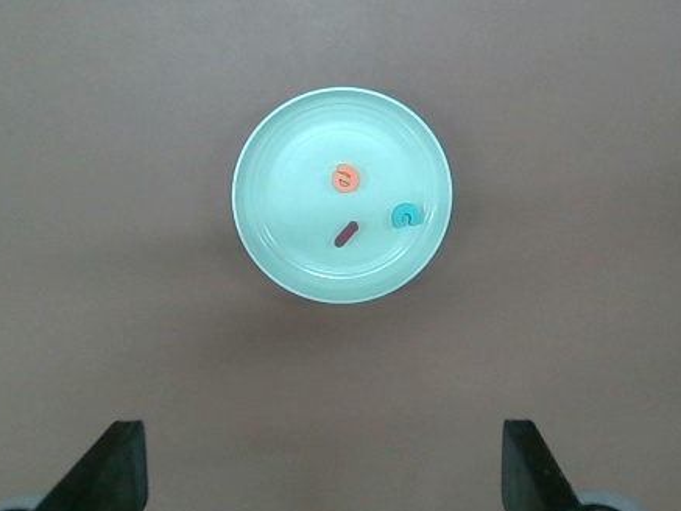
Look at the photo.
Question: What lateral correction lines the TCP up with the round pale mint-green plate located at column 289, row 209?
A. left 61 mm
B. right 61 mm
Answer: A.

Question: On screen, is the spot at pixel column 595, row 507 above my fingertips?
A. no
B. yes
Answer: A.

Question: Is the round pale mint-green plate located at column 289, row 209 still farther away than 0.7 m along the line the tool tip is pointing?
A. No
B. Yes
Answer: A.

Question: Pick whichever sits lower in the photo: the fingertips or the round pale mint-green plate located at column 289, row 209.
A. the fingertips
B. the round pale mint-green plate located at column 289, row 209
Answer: A.

